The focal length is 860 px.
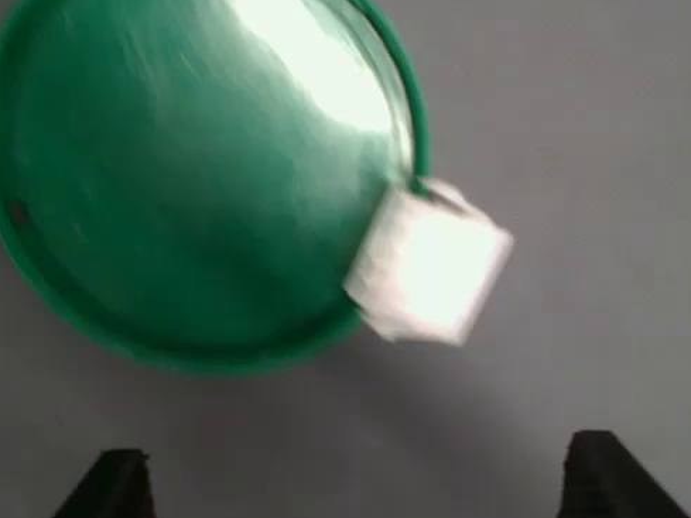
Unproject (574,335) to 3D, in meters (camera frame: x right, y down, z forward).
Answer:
(0.049, 0.016, 0.185)

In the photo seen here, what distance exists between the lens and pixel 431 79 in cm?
17.4

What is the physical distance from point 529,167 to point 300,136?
4.7 cm

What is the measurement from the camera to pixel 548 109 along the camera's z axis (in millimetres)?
176

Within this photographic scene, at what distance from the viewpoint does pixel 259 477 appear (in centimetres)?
19.0

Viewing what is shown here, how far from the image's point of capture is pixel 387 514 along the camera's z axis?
0.19 m

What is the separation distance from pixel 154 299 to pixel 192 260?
0.039 ft

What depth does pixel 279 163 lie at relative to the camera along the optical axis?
0.567 ft

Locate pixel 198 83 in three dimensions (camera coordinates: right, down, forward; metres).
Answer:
(-0.029, -0.035, 0.169)

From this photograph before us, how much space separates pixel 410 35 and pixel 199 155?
0.05 m

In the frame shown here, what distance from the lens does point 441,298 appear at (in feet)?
0.56

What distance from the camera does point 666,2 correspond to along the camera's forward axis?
0.565 ft

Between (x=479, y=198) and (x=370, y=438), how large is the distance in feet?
0.19

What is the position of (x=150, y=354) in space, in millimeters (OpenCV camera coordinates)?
(-41, 20, 177)

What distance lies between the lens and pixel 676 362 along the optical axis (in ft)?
0.61

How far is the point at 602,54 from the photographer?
174mm

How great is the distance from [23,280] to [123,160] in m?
0.03

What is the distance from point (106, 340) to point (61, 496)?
4.0 centimetres
